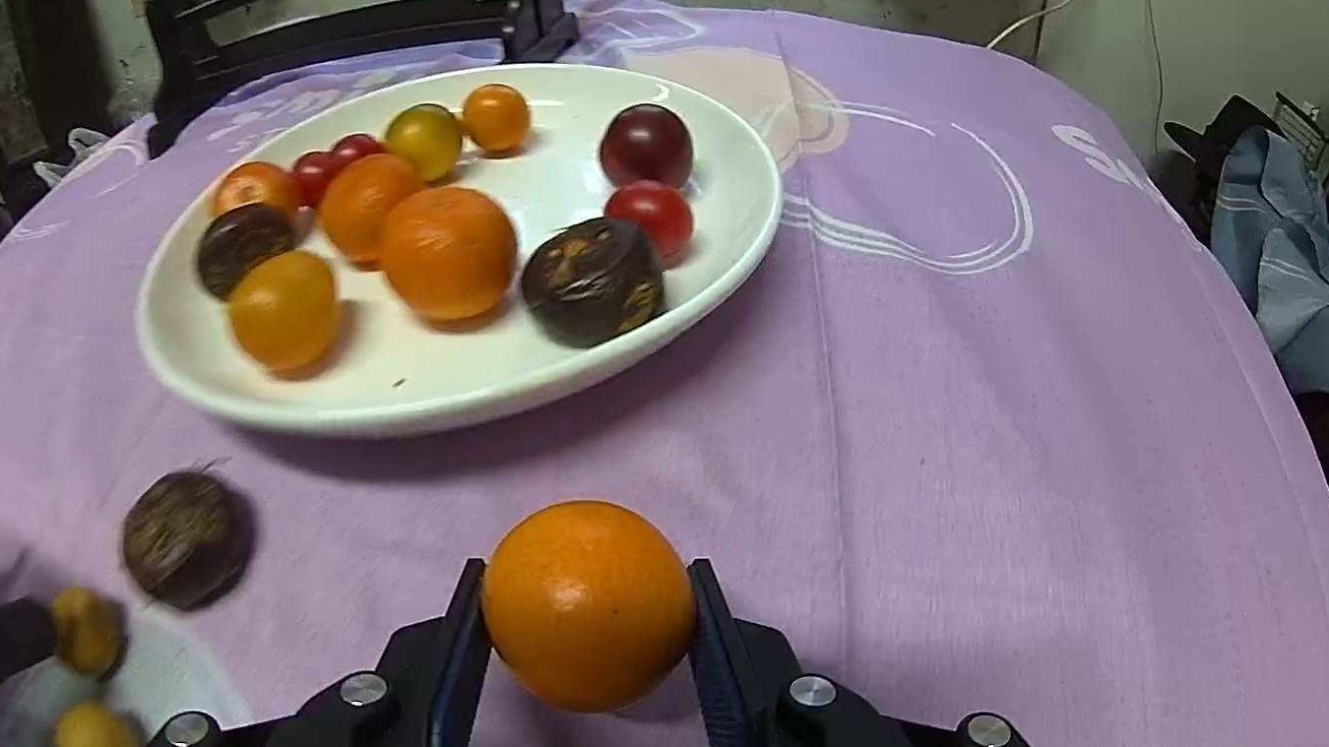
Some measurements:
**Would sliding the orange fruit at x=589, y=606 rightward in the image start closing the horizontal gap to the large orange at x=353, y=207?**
no

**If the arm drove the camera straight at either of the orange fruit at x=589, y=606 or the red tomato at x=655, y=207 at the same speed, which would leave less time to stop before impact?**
the orange fruit

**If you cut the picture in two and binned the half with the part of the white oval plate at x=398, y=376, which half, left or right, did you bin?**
left

